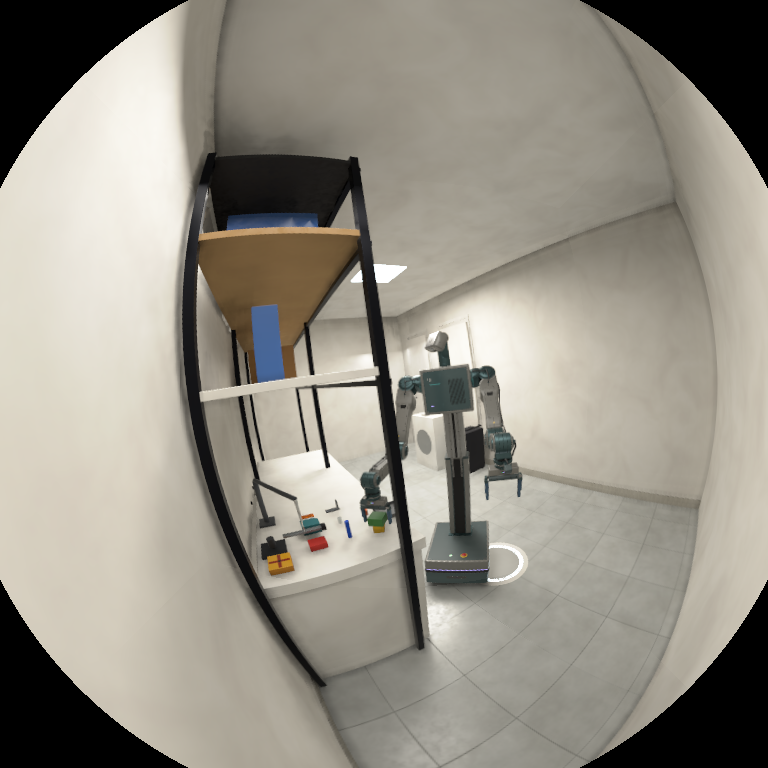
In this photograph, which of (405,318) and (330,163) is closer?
(330,163)

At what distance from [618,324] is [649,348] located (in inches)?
15.23

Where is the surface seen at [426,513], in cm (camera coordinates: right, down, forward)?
(45.6, 139.0, 252.8)

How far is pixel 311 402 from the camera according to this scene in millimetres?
4529

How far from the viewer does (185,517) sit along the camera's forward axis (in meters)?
0.406

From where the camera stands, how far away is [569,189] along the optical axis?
1.154 meters

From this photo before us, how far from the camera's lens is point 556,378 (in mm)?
2419

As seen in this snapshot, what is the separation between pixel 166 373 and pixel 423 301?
4.311m

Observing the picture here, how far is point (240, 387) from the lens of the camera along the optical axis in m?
0.648

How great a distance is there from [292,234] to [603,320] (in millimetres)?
2640

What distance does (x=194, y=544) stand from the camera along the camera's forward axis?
396mm

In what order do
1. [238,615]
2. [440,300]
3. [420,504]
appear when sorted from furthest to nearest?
[440,300] > [420,504] > [238,615]

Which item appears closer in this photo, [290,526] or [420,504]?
[290,526]

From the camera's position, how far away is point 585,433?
213.0cm

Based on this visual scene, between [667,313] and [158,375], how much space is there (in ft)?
10.039

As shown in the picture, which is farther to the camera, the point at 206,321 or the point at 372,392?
the point at 372,392

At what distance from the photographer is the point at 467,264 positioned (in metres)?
2.760

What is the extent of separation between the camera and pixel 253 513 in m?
1.243

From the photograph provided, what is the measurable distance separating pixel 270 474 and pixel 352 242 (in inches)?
74.21

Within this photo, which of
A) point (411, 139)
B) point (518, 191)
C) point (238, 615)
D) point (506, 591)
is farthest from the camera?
point (518, 191)

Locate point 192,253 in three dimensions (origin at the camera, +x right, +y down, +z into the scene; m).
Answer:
(-0.581, -0.396, 0.567)

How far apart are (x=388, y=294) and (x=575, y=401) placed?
2887mm

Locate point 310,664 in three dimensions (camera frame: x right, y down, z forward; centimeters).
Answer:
(-33.8, 129.1, 65.2)
